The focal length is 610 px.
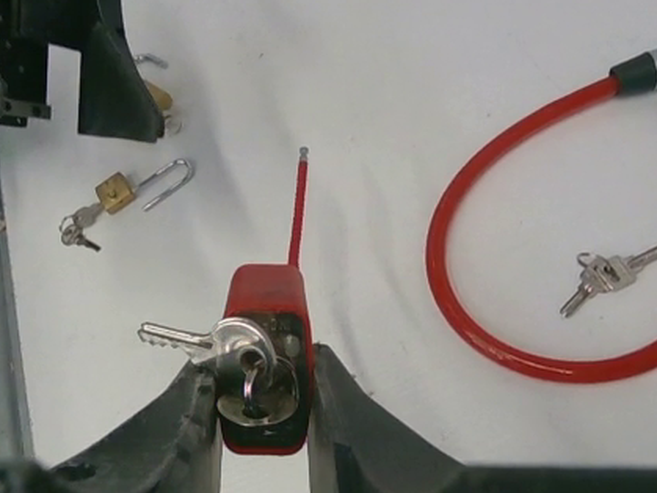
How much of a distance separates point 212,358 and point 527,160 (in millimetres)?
351

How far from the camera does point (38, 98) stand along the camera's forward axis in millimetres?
372

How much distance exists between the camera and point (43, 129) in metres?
0.578

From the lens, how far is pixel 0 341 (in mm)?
472

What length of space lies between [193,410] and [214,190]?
399 millimetres

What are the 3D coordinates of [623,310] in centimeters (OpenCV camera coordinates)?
(16.8, 3.7, 36.2)

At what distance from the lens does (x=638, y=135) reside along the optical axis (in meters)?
0.413

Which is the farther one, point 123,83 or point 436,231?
point 436,231

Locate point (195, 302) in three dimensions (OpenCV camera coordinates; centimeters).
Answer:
(-9.8, 4.1, 43.8)

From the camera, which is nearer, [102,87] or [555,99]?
[102,87]

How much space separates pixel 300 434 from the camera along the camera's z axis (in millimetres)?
88

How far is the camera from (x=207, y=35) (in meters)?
0.575

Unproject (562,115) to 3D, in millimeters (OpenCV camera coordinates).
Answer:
(155, -87, 427)

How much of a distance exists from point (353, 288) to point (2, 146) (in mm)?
400

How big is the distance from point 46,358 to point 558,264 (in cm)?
37.0

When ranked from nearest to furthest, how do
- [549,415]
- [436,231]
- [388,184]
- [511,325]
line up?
[549,415] → [511,325] → [436,231] → [388,184]

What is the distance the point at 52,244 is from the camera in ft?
1.647

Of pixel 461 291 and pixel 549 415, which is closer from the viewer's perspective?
pixel 549 415

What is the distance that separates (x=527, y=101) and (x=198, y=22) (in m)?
0.319

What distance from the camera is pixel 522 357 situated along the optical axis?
1.159ft

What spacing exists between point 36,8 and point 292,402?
0.336 meters

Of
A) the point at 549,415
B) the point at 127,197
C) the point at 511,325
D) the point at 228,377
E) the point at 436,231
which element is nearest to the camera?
the point at 228,377

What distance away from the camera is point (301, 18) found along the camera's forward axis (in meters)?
0.551
